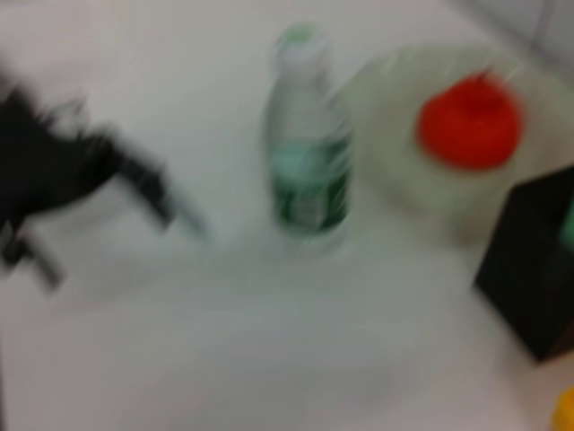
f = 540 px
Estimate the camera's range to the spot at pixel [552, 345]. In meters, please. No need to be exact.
about 0.33 meters

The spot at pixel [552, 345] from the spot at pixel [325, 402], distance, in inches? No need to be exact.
about 6 inches

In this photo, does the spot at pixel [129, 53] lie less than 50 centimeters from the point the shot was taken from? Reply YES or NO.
NO

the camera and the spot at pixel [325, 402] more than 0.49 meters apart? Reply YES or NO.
NO

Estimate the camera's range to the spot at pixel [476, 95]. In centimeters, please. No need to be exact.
about 44 centimeters

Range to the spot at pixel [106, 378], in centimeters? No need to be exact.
about 36 centimeters

